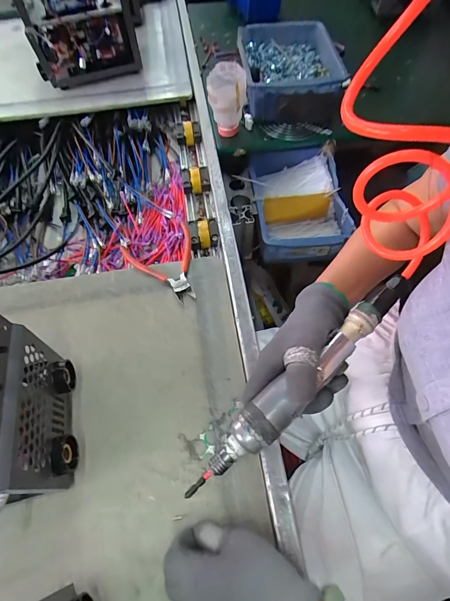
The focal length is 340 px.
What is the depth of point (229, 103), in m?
0.571
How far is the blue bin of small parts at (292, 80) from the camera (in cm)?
68.9
